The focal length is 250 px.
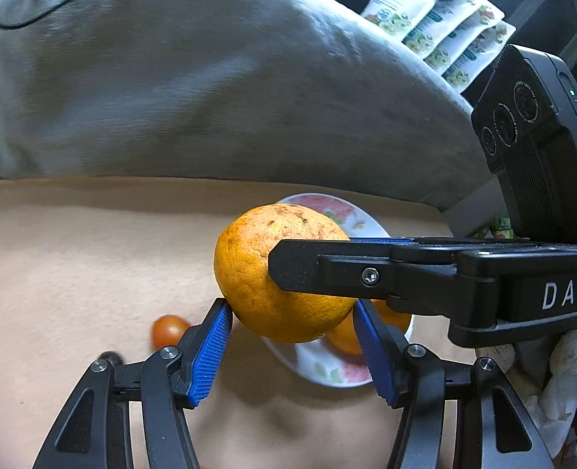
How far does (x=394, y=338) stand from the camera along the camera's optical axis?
7.9 cm

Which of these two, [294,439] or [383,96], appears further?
[383,96]

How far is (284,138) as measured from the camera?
7.39 inches

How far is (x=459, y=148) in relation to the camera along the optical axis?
250 millimetres

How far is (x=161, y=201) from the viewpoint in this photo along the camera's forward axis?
196 millimetres

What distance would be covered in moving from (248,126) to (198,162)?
0.049 metres

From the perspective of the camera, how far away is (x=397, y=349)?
73 millimetres

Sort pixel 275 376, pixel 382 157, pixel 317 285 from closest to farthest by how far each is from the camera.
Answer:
pixel 317 285
pixel 275 376
pixel 382 157

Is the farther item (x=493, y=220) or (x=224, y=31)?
(x=493, y=220)

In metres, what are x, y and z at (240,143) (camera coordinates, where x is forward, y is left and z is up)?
(0.176, 0.035, 0.067)

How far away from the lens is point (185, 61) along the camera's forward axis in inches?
4.52

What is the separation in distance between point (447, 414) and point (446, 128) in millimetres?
332

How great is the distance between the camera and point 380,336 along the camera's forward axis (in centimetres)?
8.1

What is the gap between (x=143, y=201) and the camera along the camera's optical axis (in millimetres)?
188

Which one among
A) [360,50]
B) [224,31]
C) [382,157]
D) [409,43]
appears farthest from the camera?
[409,43]

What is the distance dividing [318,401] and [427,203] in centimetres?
34.3

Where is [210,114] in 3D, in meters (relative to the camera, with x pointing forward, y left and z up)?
(0.146, 0.051, 0.078)

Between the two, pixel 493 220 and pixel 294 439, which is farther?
pixel 493 220

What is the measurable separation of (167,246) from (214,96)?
0.384ft

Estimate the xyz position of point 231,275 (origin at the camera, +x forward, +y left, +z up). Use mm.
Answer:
(98, 23, -16)

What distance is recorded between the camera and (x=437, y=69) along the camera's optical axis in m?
0.311

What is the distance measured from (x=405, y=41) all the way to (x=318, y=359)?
0.445m

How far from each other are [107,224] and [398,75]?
10.27 inches
